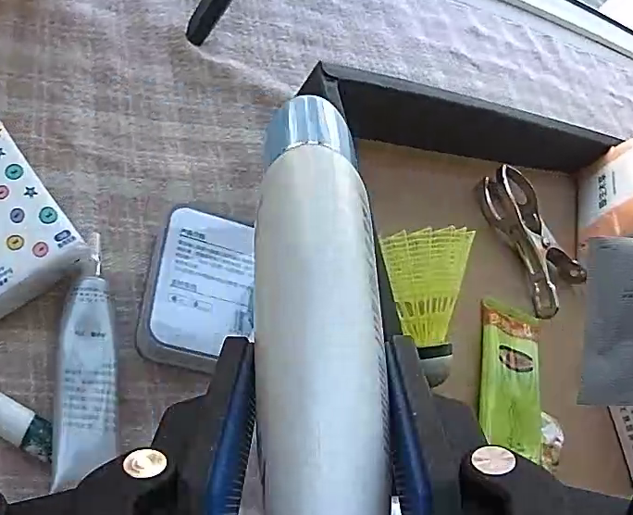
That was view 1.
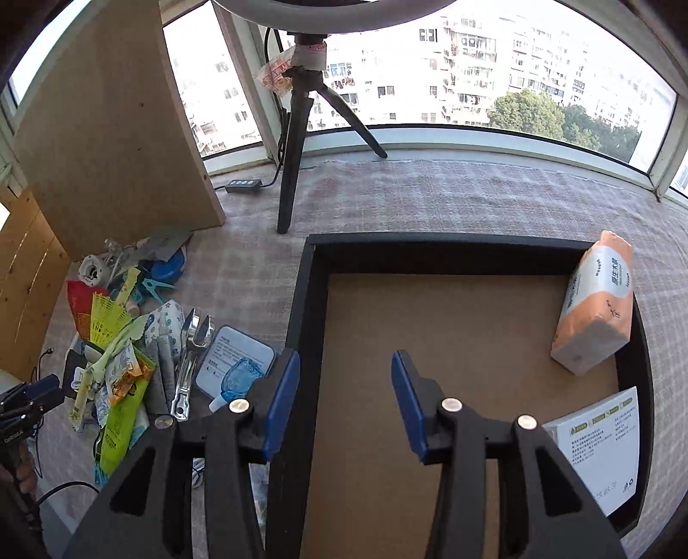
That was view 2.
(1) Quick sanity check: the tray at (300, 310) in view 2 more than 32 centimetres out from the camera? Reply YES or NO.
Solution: NO
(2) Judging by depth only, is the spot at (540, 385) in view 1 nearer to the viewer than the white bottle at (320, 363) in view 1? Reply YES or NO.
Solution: NO
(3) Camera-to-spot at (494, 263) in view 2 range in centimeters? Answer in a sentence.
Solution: From where the picture was taken, the spot at (494, 263) in view 2 is about 22.3 centimetres away.
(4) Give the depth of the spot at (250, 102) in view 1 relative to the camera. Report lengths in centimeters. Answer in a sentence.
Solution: The spot at (250, 102) in view 1 has a depth from the camera of 32.5 centimetres.
